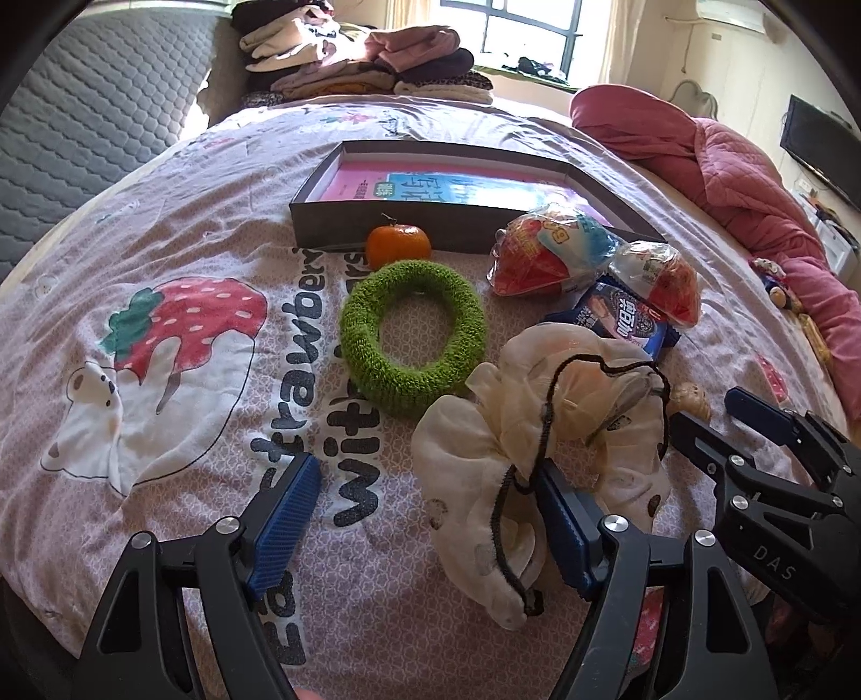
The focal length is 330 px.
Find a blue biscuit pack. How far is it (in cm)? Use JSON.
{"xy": [619, 318], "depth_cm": 15.5}
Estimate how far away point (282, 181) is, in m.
0.292
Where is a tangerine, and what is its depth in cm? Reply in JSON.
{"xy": [399, 244], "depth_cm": 17.8}
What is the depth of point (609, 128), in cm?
63.4
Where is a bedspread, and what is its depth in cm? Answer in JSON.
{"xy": [183, 334], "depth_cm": 14.5}
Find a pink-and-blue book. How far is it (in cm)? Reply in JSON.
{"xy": [431, 189], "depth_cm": 29.0}
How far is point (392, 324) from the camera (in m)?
0.161
